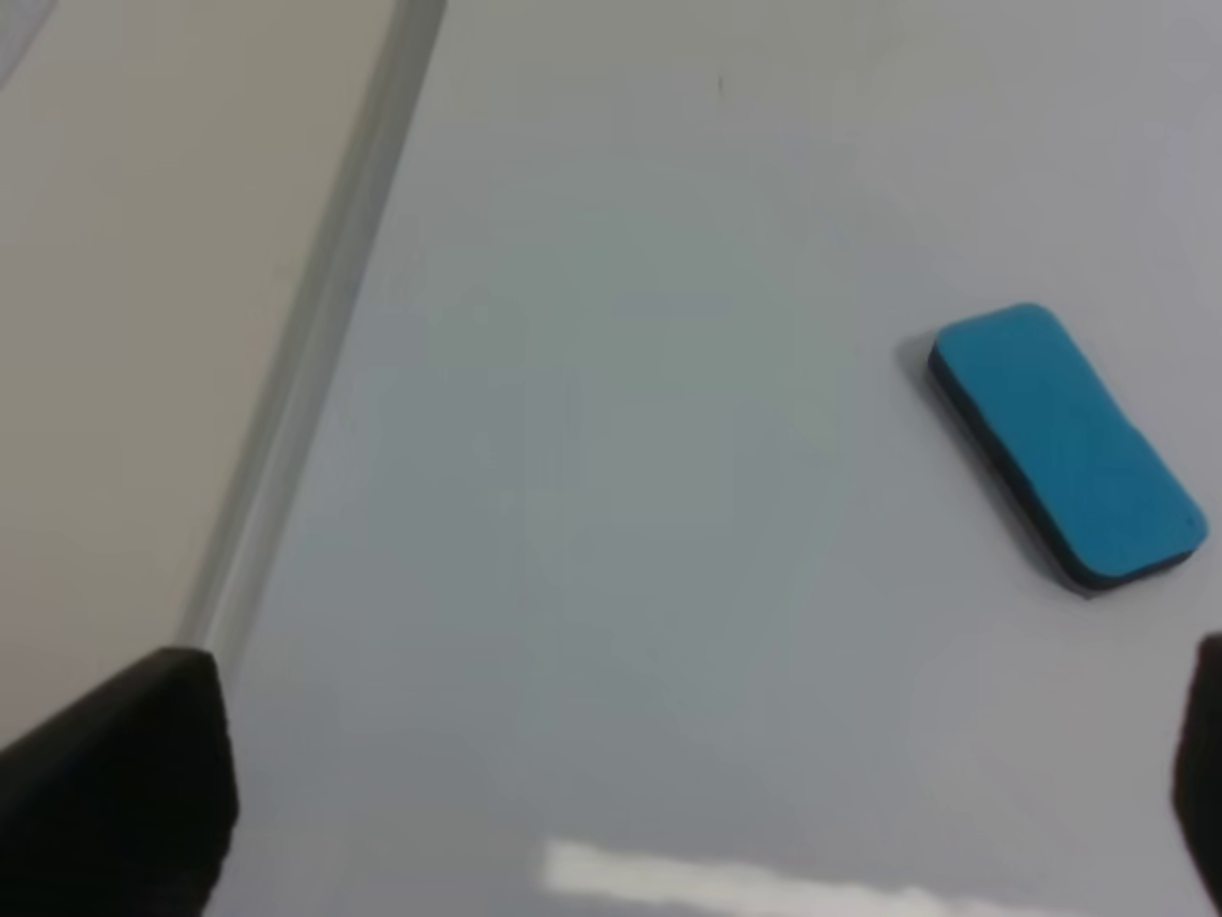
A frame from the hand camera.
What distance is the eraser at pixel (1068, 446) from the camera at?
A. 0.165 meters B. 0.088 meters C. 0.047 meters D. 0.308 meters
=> D.
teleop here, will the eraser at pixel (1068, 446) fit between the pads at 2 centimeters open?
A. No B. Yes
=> A.
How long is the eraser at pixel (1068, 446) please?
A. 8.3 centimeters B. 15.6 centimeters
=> A.
